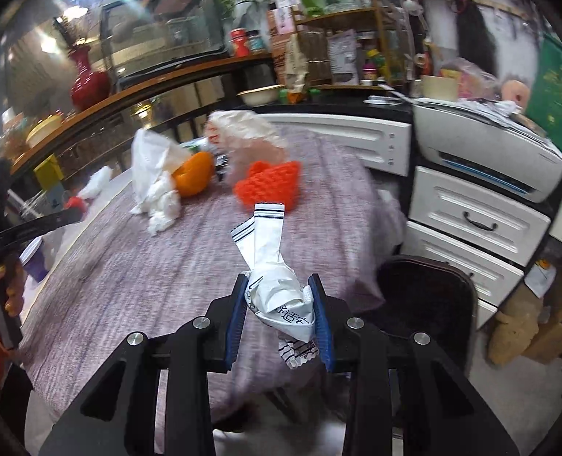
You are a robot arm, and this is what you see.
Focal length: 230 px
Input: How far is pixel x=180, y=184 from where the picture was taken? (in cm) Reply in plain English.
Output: Roughly 28.1 centimeters from the viewpoint.
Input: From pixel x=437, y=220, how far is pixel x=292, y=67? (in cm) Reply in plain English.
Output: Best guess: 67.9 centimeters.
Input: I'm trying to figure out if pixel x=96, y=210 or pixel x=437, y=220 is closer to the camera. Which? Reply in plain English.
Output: Pixel x=96, y=210, by the look of it.
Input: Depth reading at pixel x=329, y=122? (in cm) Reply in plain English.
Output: Somewhere near 60.0 centimeters.
